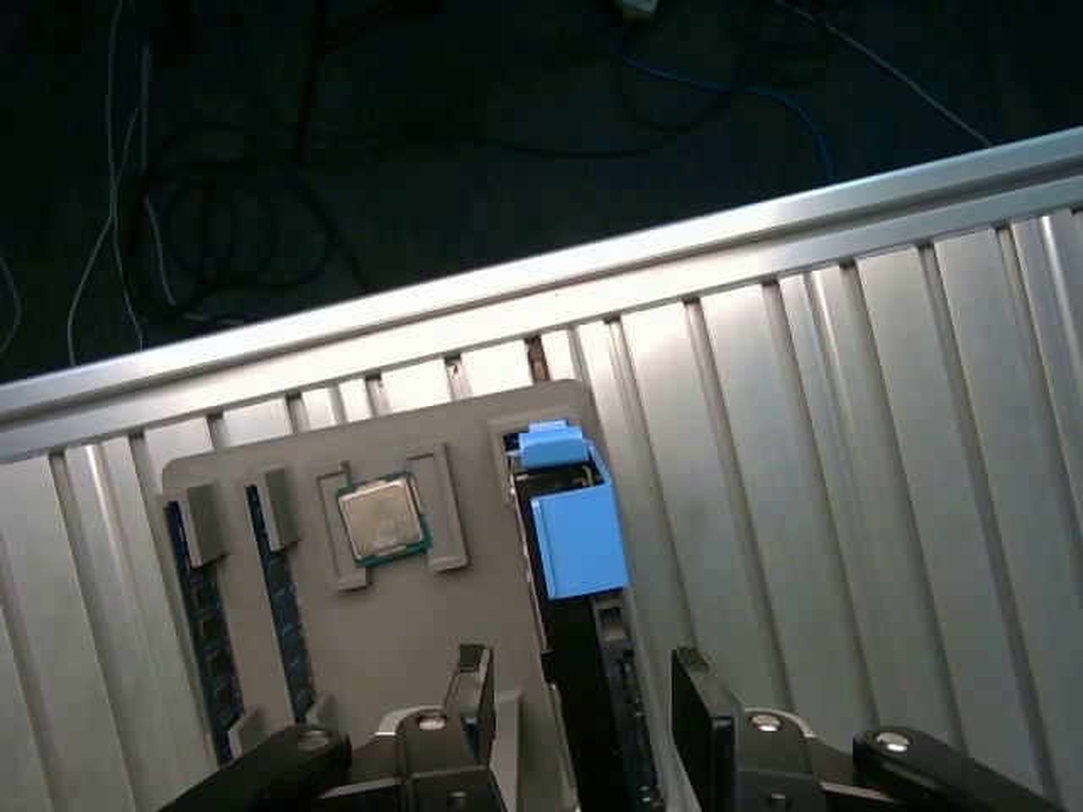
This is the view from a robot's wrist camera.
What's the depth to the processor chip at pixel x=381, y=515?
0.306 m

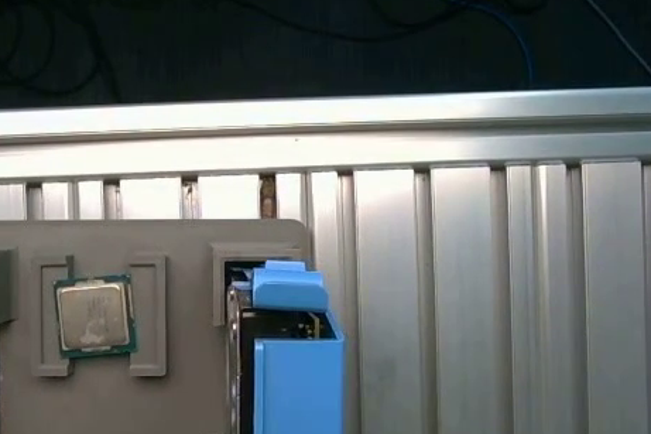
What's the depth to the processor chip at pixel x=95, y=315?
0.266 m

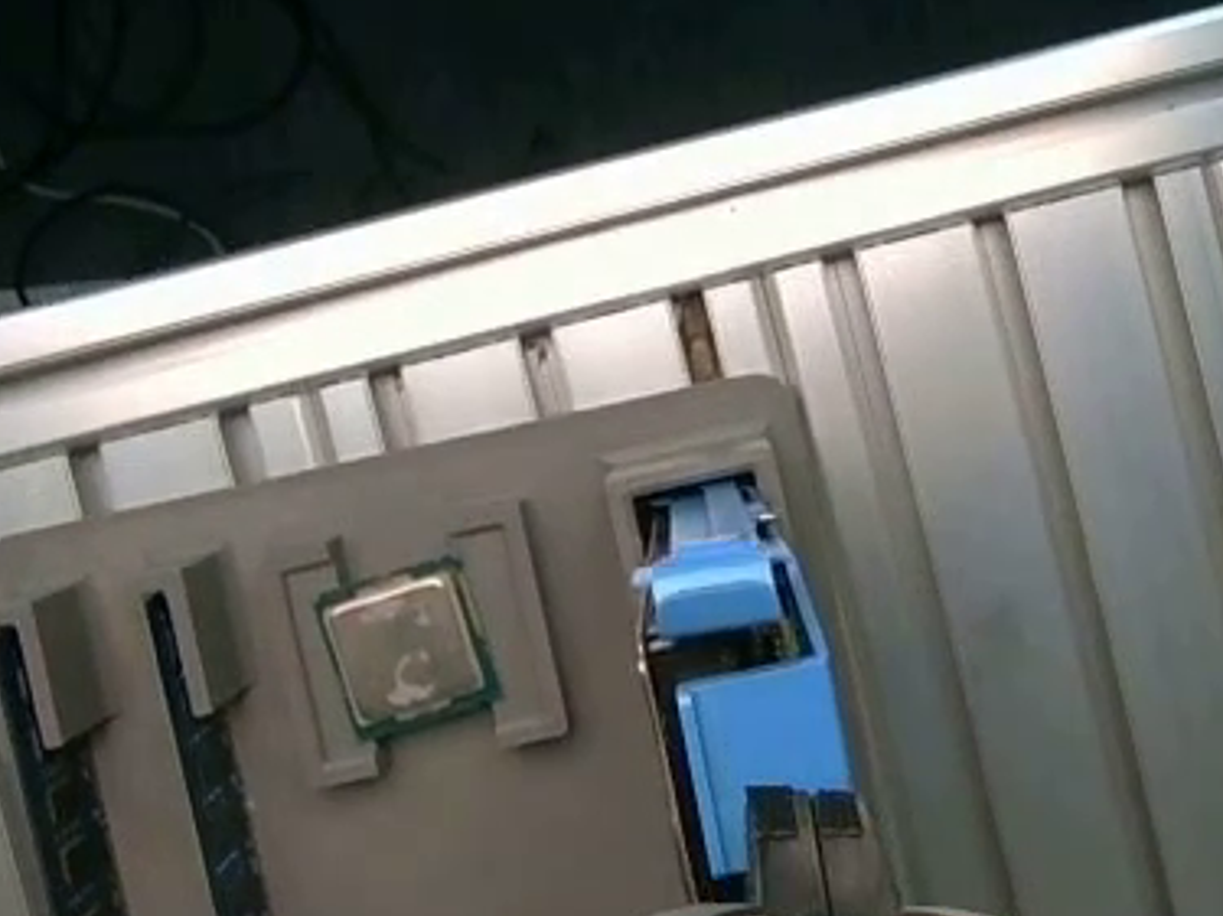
What's the depth to the processor chip at pixel x=399, y=634?
0.310 m

